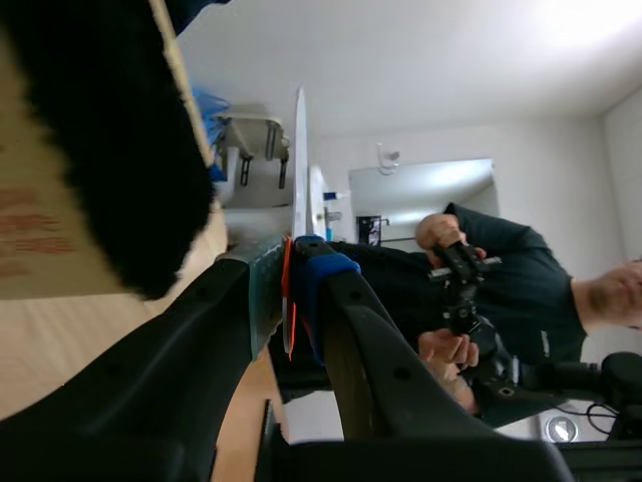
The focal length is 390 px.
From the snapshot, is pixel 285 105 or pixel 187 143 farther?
pixel 285 105

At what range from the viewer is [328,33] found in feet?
4.65

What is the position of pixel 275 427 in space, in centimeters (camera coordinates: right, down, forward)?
(-9.0, 32.6, 67.6)

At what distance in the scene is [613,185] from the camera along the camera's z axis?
223.1 cm

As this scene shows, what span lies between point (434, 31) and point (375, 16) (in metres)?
0.24

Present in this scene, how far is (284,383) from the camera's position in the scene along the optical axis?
0.85 m

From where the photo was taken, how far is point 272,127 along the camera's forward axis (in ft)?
6.34

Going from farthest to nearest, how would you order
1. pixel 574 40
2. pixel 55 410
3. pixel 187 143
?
pixel 574 40 > pixel 187 143 > pixel 55 410

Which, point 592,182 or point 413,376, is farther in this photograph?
point 592,182

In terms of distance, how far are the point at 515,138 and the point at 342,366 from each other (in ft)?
8.18

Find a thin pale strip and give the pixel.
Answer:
(299,162)

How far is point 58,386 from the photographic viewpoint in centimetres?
21.9

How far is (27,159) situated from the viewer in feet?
0.34

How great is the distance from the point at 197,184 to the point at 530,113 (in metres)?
2.35

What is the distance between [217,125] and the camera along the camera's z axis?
1.85 m

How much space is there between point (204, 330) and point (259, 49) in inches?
63.54

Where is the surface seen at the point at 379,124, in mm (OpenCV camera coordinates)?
(289, -636, 2171)

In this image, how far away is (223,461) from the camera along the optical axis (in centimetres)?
44.9
